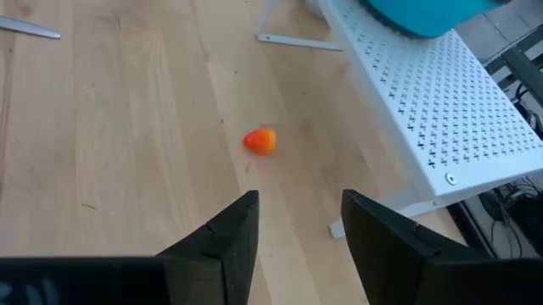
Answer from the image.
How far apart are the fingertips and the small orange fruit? About 7.6 inches.
